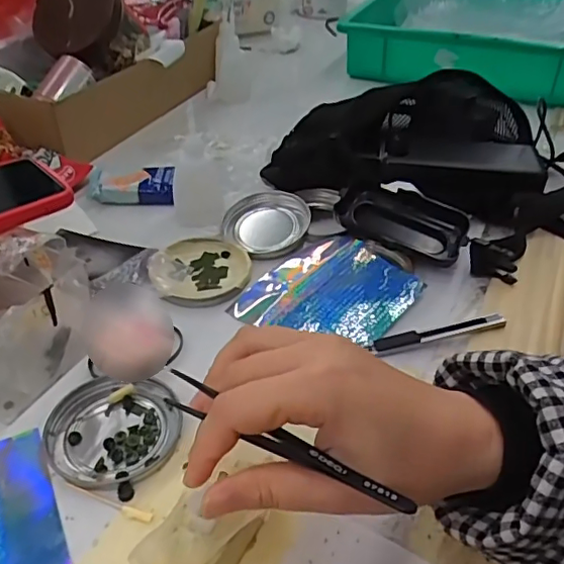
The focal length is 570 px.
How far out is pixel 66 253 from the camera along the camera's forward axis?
46.6 centimetres

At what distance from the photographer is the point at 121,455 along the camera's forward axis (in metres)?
0.333

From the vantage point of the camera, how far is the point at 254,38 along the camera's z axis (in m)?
0.975

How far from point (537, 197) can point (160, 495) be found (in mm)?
413

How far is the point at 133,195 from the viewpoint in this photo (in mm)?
546

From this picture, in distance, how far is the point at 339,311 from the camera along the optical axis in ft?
1.408

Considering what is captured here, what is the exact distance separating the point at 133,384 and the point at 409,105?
47.9 cm

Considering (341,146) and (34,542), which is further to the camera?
(341,146)

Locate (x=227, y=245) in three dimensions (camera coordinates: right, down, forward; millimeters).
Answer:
(-47, -32, 489)

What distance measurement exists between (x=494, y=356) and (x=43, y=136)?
1.602ft

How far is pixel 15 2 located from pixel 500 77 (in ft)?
2.064

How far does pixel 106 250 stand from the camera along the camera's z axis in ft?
1.591

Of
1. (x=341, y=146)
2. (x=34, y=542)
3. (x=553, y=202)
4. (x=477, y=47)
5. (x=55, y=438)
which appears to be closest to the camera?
(x=34, y=542)

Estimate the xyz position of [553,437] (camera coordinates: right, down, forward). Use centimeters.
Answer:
(11.4, 6.5, 23.8)

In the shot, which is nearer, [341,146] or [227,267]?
[227,267]

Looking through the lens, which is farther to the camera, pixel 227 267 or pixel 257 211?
pixel 257 211

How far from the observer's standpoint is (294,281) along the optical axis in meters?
0.448

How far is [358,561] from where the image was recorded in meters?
0.288

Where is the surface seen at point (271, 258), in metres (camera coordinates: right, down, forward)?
(-0.009, -0.020, 0.484)

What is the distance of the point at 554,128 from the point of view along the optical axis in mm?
699

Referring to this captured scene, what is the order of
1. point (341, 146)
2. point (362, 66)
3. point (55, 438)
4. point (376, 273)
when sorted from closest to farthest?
point (55, 438) < point (376, 273) < point (341, 146) < point (362, 66)

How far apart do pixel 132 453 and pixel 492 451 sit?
202 millimetres

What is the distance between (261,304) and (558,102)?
1.804ft
